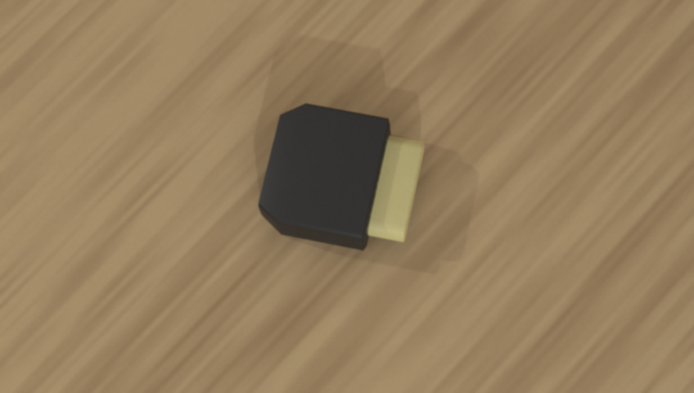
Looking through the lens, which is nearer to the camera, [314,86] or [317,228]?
[317,228]

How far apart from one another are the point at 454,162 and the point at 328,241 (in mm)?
40

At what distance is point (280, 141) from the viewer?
38.4 cm

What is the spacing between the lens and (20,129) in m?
0.40

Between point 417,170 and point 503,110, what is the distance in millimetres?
32

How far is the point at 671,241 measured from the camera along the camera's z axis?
0.38m

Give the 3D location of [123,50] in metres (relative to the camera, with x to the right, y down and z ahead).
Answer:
(-0.061, -0.040, 0.406)

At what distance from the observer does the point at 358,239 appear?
0.38 metres

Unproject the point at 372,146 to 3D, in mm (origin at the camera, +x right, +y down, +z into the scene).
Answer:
(7, -13, 381)

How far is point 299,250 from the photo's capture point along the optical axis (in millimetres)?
386

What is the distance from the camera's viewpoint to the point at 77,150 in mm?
398

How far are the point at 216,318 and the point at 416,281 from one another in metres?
0.05

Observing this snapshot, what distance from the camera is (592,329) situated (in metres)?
0.38

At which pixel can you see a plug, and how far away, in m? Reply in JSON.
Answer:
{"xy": [339, 178], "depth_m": 0.379}

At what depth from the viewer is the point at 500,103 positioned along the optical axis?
0.40 meters

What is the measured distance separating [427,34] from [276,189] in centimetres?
6.2
